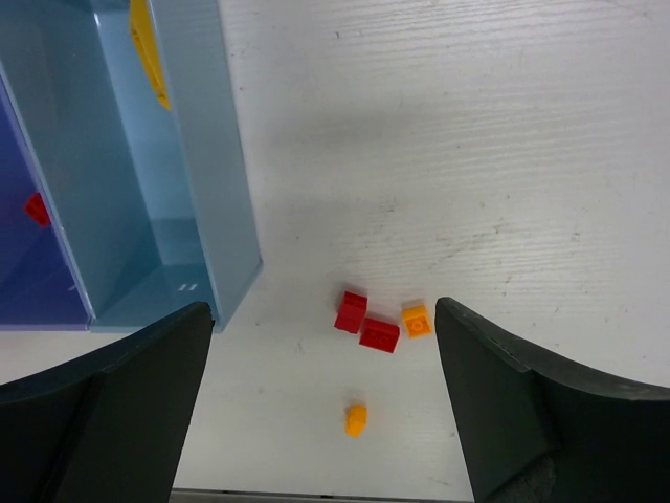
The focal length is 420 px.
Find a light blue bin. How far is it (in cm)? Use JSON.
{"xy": [142, 180], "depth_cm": 25.6}
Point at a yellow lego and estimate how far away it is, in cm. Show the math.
Position in the image: (415, 316)
Endpoints: (412, 307), (420, 335)
Apparent size = √((420 − 412)² + (335 − 307)²) = 29 px
Real size ≈ 1.9 cm
Distance from the camera = focal length × real size ÷ apparent size = 420 × 1.9 ÷ 29 = 27.5 cm
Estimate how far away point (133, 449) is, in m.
0.093
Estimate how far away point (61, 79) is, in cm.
19.9
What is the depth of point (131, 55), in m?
0.226
